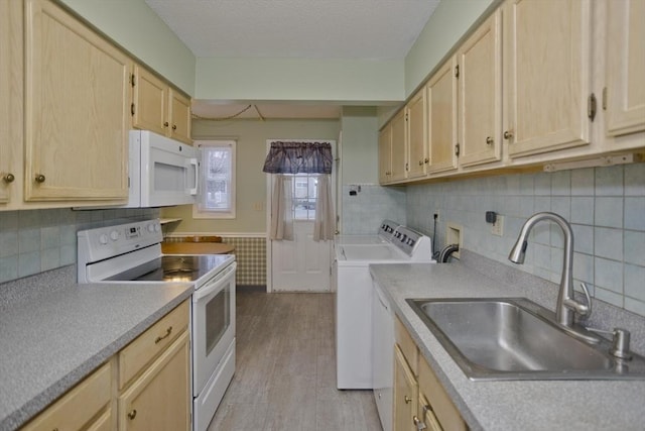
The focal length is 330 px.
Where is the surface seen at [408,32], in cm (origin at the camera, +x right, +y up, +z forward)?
(53, 113, 208)

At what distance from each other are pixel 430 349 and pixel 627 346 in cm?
52

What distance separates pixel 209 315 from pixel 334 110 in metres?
2.96

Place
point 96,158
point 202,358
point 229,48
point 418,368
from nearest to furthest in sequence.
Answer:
point 418,368 < point 96,158 < point 202,358 < point 229,48

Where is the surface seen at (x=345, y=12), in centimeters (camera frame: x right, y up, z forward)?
(13, 113, 186)

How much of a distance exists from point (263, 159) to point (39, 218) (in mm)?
3261

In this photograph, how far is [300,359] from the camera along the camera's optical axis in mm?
2705

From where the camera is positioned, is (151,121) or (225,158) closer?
(151,121)

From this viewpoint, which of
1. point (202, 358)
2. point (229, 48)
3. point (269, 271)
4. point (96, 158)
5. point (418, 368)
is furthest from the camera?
point (269, 271)

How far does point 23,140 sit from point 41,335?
0.63m

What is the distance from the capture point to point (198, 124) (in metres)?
4.54

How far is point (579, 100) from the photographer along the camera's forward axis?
825 mm

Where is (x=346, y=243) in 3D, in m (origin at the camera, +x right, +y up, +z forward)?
(0.21, -0.25, 2.91)

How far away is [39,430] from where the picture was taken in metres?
0.79

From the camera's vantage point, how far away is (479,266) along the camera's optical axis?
1.88 meters

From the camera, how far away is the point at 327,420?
6.55 feet

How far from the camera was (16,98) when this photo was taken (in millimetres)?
1066

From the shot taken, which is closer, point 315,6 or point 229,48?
point 315,6

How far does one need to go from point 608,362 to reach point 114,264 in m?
2.14

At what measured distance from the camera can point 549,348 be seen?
1142mm

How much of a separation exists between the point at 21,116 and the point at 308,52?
173 centimetres

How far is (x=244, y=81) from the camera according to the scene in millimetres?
2422

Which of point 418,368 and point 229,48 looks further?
point 229,48
